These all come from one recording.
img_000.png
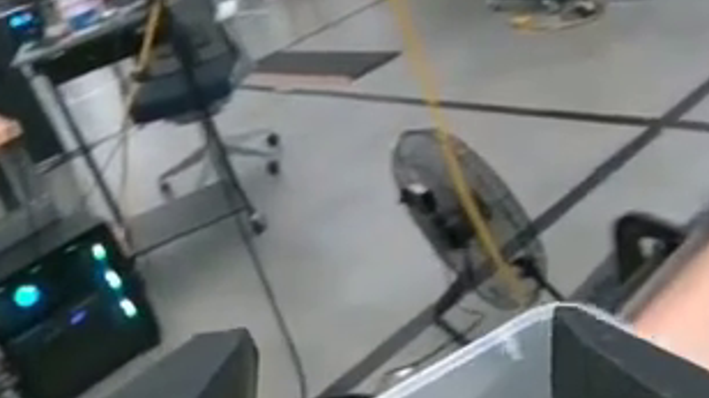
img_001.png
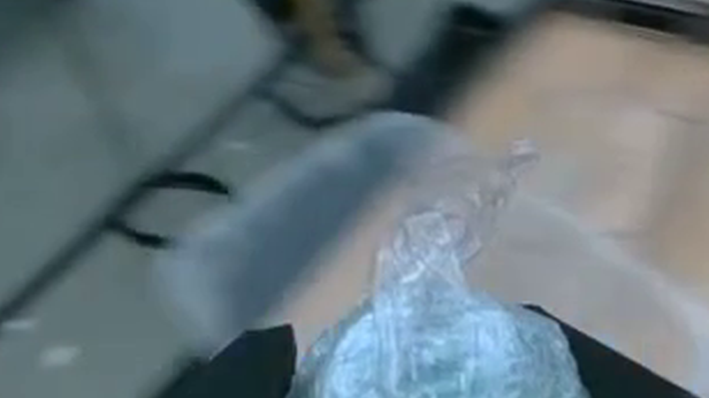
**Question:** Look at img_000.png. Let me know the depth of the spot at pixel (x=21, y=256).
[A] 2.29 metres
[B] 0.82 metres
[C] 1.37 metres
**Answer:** [A]

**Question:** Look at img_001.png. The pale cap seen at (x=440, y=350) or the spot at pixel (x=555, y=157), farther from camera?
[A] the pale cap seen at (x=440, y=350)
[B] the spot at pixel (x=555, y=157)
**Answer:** [B]

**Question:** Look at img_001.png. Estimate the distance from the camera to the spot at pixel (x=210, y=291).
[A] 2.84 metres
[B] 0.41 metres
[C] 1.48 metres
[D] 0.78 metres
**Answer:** [B]

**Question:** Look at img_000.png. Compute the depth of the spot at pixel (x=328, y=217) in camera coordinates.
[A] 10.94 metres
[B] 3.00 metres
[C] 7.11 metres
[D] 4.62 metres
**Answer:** [B]

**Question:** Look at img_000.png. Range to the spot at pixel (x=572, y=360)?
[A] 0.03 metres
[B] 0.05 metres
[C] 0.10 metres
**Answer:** [C]

